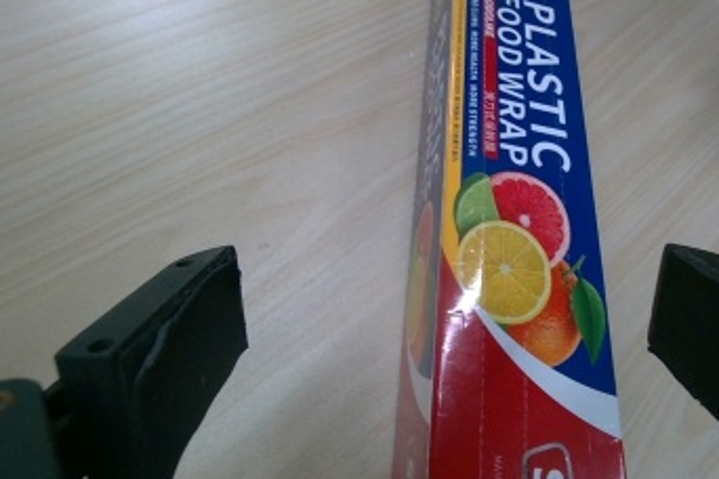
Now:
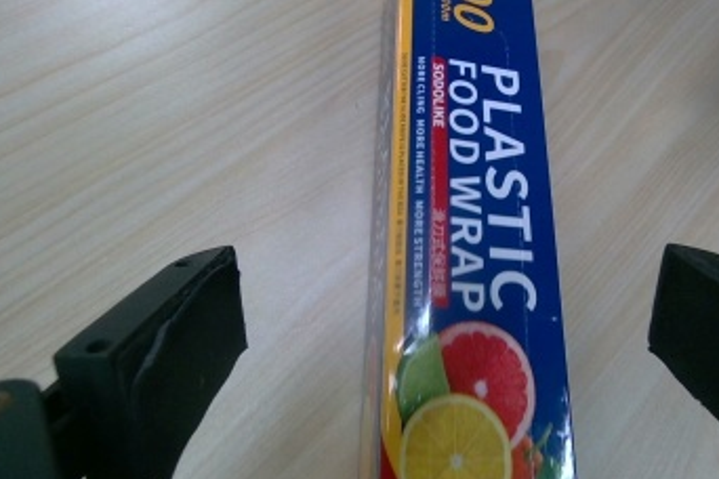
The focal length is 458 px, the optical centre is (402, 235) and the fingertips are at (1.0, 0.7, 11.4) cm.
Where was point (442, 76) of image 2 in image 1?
[492, 3]
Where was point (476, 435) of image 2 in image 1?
[520, 253]
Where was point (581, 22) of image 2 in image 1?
[601, 10]
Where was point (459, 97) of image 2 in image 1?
[505, 19]
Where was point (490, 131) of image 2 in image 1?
[531, 45]
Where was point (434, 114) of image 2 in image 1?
[485, 28]
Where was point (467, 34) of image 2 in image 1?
out of view
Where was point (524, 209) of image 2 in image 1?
[559, 101]
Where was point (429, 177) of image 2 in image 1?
[482, 71]
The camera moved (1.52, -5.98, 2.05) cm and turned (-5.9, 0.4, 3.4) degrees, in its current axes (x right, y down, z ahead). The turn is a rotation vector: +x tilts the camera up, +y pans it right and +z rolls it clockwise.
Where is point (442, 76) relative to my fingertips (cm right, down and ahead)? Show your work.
In image 1: (492, 3)
Lens distortion: small
With the camera's turn undone = (492, 3) rotated by (5.9, -0.4, -3.4) degrees = (478, -65)
Shift in y = -65 − 76 = -141 px
Pixels from centre = -65 − 235 = -300 px
Depth = (focal length × move down − pixels from centre × move ahead) / shift = (458 × (-5.98) − (-300) × 2.05) / (-141) = (-2738.84 − (-615)) / (-141) = -2123.84 / (-141) = 15.1 cm
Right of the camera = (x − centre x) × depth / focal length = (442 − 402) × 15.1 / 458 = 1.3 cm
Down from the camera = (y − centre y) × depth / focal length = (76 − 235) × 15.1 / 458 = -5.2 cm
From the fingertips = (right, down, depth) − fingertips = (1.3, -5.2, 15.1) − (1.0, 0.7, 11.4) = (0.3, -5.9, 3.7) cm
If I closed now, would that point be between the fingertips? no
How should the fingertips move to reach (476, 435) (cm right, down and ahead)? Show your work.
In image 1: (520, 253)
Lens distortion: small
With the camera's turn undone = (520, 253) rotated by (5.9, -0.4, -3.4) degrees = (516, 199)
Shift in y = 199 − 435 = -236 px
Pixels from centre = 199 − 235 = -36 px
Depth = (focal length × move down − pixels from centre × move ahead) / shift = (458 × (-5.98) − (-36) × 2.05) / (-236) = (-2738.84 − (-73.8)) / (-236) = -2665.04 / (-236) = 11.3 cm
Right of the camera = (x − centre x) × depth / focal length = (476 − 402) × 11.3 / 458 = 1.8 cm
Down from the camera = (y − centre y) × depth / focal length = (435 − 235) × 11.3 / 458 = 4.9 cm
From the fingertips = (right, down, depth) − fingertips = (1.8, 4.9, 11.3) − (1.0, 0.7, 11.4) = (0.8, 4.2, -0.1) cm
If I closed now, would that point be between the fingertips? no
